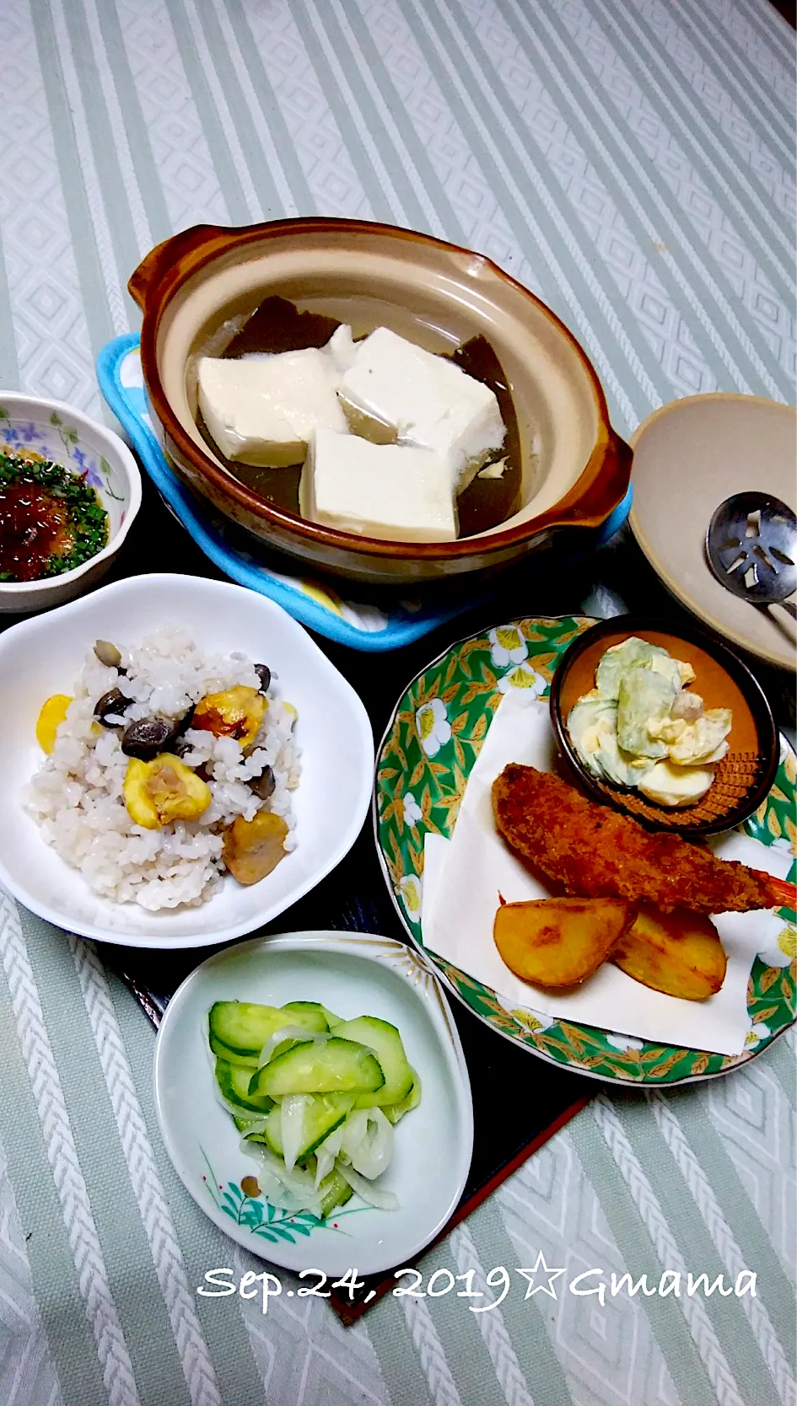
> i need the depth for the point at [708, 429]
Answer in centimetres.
47.5 centimetres
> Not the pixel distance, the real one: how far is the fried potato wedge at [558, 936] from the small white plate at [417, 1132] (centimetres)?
8.4 centimetres
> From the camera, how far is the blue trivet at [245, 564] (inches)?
15.3 inches
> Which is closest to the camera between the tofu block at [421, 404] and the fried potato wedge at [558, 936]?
the fried potato wedge
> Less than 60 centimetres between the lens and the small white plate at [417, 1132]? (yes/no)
yes
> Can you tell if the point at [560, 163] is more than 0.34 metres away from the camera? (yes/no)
yes
